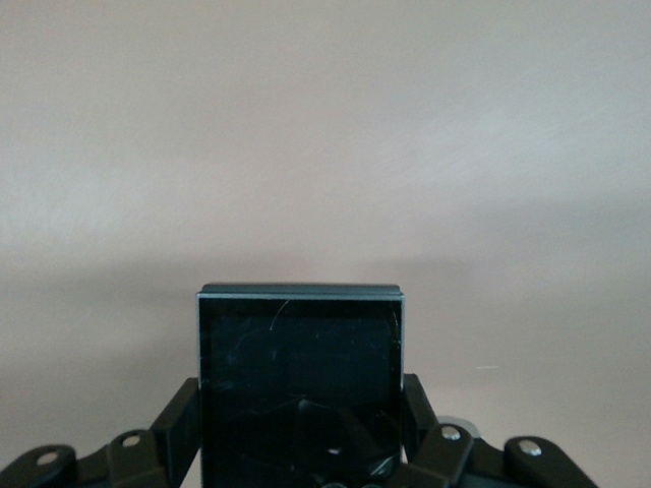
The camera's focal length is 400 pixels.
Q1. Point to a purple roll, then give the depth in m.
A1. The camera can't see the purple roll from here.

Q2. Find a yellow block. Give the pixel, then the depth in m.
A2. I can't answer that: there isn't a yellow block in the photo.

